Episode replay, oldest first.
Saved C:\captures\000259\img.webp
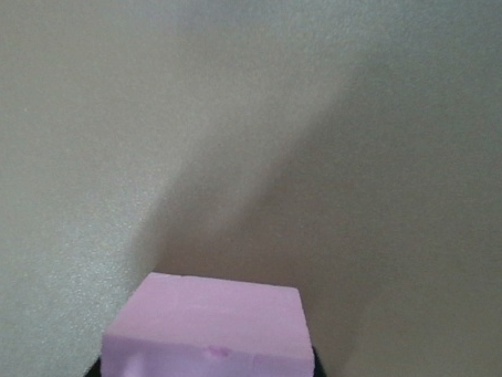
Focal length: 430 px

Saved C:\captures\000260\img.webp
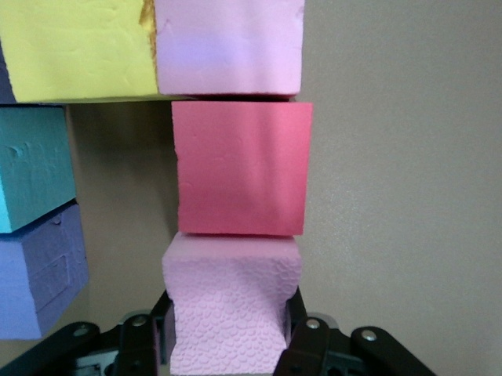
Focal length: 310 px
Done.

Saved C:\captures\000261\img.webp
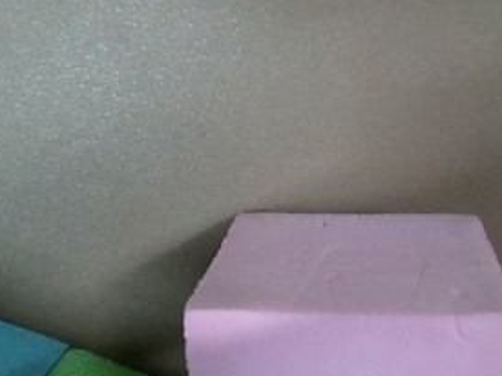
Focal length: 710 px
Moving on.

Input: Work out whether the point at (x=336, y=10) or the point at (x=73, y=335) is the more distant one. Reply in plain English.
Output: The point at (x=73, y=335) is deeper.
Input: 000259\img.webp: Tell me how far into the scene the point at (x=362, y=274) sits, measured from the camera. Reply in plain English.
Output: About 176 millimetres.
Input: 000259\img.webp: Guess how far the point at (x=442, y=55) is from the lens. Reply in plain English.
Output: About 165 millimetres.
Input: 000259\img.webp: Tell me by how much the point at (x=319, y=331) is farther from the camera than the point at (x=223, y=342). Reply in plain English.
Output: The point at (x=319, y=331) sits 57 millimetres further back.
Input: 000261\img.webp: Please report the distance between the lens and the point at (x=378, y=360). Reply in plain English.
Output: Approximately 132 millimetres.
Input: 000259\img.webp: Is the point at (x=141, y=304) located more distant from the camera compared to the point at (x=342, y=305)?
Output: No.
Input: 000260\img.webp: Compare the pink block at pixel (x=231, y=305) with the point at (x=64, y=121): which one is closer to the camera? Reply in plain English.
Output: The pink block at pixel (x=231, y=305) is nearer.
